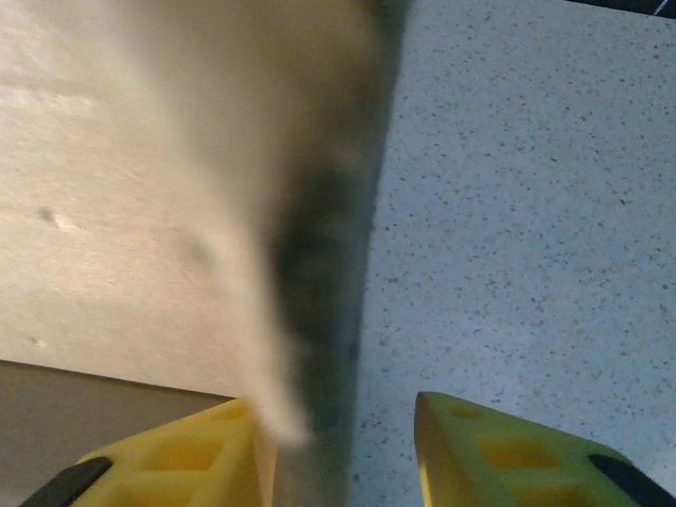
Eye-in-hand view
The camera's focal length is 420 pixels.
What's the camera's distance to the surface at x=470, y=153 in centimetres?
~32.0 centimetres

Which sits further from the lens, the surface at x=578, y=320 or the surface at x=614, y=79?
the surface at x=614, y=79

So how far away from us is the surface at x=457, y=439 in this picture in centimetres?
~6.8 centimetres

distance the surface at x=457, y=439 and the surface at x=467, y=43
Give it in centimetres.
~36.4 centimetres

